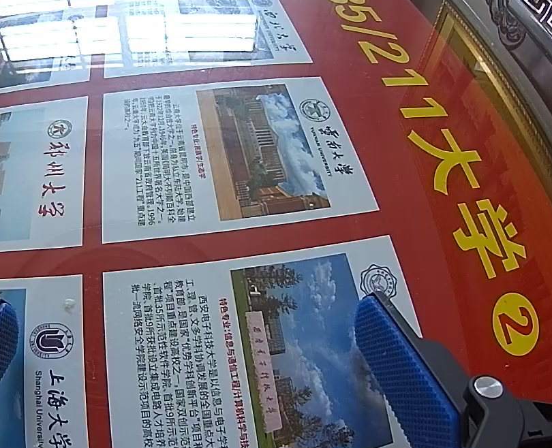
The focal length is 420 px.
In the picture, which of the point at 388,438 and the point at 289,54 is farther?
the point at 289,54

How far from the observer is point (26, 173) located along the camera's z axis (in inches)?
5.30

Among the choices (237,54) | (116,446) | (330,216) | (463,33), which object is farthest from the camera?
(463,33)

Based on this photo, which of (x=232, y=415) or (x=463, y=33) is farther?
(x=463, y=33)

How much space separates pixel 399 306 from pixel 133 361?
0.084m

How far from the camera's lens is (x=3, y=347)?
9.0cm

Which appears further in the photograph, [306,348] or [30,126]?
[30,126]

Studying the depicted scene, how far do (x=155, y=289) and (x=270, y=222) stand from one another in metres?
0.044

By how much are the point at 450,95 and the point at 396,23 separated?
6.3 centimetres

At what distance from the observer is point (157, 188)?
0.462 ft

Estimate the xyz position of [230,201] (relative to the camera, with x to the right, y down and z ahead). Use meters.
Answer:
(-0.015, -0.008, 0.143)

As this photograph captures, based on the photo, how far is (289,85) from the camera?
0.178m

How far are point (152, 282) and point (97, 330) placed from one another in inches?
0.88

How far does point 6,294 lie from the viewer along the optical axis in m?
0.111

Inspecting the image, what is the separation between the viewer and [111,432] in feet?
0.324

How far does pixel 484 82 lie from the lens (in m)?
0.207

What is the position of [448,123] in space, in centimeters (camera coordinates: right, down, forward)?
(8.3, -4.4, 18.2)

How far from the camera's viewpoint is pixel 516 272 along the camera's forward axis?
14.6cm

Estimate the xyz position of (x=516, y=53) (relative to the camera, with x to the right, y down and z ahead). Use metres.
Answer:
(0.170, -0.106, 0.234)

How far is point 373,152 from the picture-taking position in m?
0.164

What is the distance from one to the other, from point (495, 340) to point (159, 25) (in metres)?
0.206

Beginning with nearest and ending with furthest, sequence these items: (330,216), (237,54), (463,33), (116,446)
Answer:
(116,446), (330,216), (237,54), (463,33)

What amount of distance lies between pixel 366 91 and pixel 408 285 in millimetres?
93
